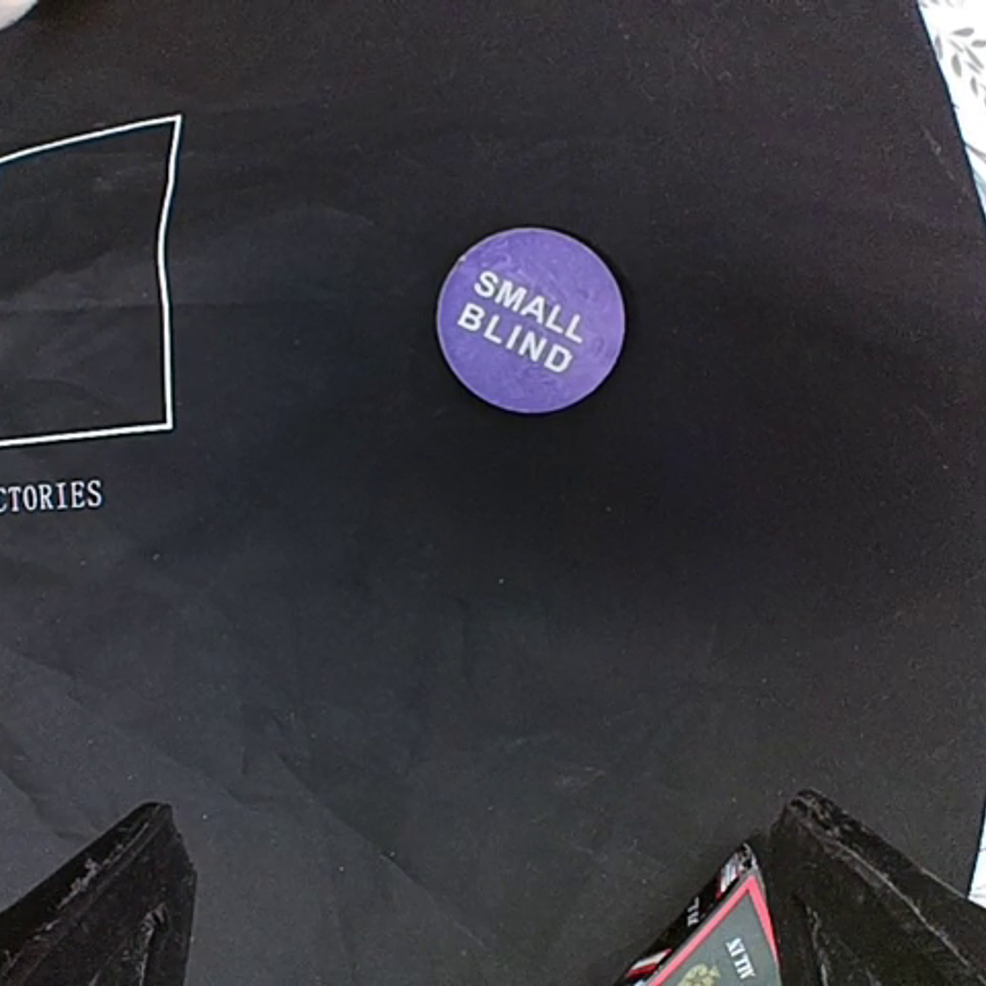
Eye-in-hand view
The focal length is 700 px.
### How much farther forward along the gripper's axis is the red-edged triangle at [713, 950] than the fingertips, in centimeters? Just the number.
3.1

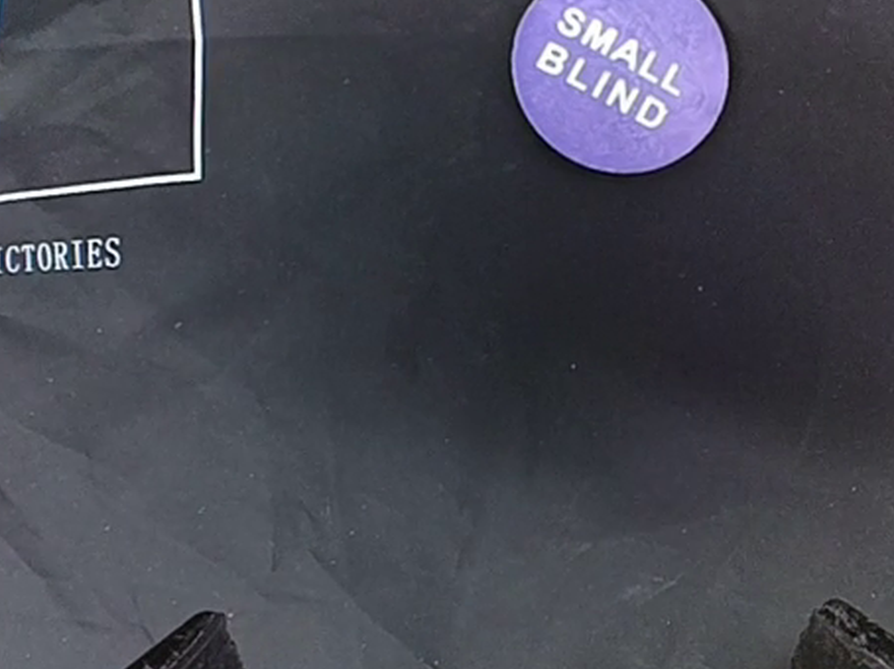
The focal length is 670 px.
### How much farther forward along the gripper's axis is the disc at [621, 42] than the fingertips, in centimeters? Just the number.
8.4

